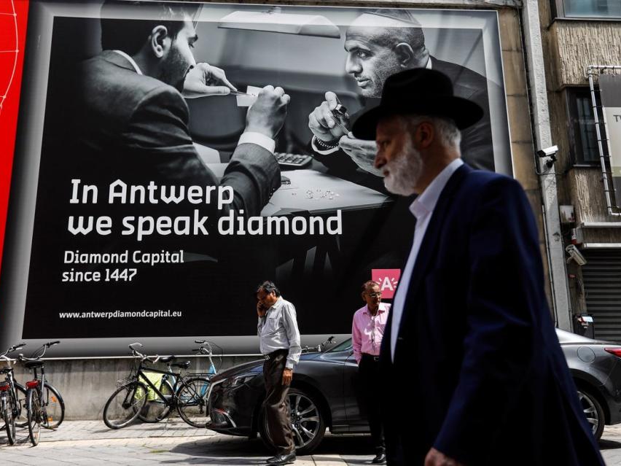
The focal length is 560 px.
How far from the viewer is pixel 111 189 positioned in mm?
10863

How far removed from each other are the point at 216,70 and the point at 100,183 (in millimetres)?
3316

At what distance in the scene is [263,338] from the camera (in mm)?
6185

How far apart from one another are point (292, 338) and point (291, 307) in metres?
0.41

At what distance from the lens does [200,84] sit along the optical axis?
11511 millimetres

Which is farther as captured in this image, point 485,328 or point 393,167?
point 393,167

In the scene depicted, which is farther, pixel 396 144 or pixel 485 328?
pixel 396 144

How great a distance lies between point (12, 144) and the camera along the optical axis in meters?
10.8

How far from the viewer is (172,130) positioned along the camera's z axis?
36.8 ft

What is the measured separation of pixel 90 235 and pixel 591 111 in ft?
35.2

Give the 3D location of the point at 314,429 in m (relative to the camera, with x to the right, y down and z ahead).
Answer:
(0.05, 2.27, 6.48)

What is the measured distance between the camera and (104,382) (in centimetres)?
996

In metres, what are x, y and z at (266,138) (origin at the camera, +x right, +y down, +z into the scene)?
(-0.90, -1.92, 11.37)

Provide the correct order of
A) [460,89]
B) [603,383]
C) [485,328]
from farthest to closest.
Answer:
[460,89]
[603,383]
[485,328]

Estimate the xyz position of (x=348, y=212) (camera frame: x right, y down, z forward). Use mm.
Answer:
(761, -406, 11201)

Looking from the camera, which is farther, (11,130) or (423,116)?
(11,130)

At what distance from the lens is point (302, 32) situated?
12.1 metres

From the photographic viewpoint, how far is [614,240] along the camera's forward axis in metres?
11.5

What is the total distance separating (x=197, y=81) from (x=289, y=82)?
1.90m

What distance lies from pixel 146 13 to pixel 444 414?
39.7 ft

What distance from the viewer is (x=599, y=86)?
1206cm

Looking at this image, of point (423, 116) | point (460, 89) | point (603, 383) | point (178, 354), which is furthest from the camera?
point (460, 89)

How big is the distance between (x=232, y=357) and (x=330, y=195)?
369cm
